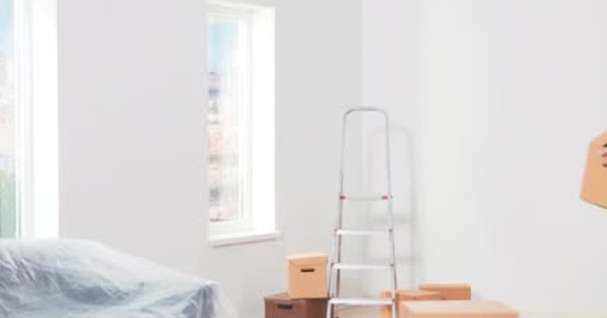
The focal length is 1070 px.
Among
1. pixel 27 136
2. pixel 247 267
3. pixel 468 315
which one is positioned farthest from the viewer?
pixel 247 267

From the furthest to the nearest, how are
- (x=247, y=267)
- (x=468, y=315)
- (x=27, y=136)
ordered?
(x=247, y=267) → (x=27, y=136) → (x=468, y=315)

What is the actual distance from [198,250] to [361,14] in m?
2.14

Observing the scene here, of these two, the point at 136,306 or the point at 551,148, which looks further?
the point at 551,148

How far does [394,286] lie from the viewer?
629 centimetres

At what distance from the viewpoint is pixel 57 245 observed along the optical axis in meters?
4.13

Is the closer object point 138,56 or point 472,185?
point 138,56

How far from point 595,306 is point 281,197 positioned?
6.23 ft

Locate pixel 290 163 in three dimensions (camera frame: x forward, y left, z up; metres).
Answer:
(6.40, 0.08, -0.03)

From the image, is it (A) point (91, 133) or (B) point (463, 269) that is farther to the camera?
(B) point (463, 269)

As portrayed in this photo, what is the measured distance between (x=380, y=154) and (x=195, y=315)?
323cm

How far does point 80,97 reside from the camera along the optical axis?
4.94m

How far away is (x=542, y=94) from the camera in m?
6.25

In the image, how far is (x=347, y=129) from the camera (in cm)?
684

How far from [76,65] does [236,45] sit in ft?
5.03

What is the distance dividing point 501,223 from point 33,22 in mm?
3028

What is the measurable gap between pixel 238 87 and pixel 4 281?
2.74 meters

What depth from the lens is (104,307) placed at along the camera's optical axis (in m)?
3.89

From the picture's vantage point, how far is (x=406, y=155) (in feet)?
22.4

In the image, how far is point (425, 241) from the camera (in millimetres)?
6733

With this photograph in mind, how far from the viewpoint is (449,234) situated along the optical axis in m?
6.63

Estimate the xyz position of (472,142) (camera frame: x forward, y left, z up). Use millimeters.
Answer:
(6523, -1027, 103)

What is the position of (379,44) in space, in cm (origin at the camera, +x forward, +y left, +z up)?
(691, -49, 74)
